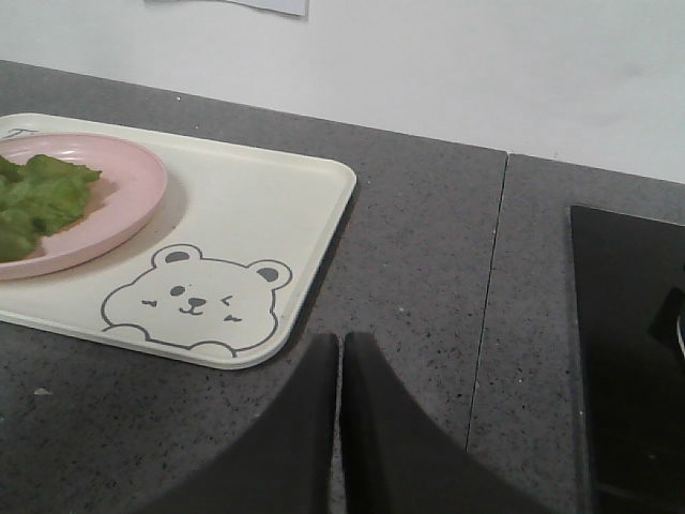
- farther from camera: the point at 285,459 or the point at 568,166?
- The point at 568,166.
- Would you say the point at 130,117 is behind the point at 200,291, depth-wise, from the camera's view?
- Yep.
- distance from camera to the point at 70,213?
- 41 cm.
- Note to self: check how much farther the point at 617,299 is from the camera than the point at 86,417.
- 10 cm.
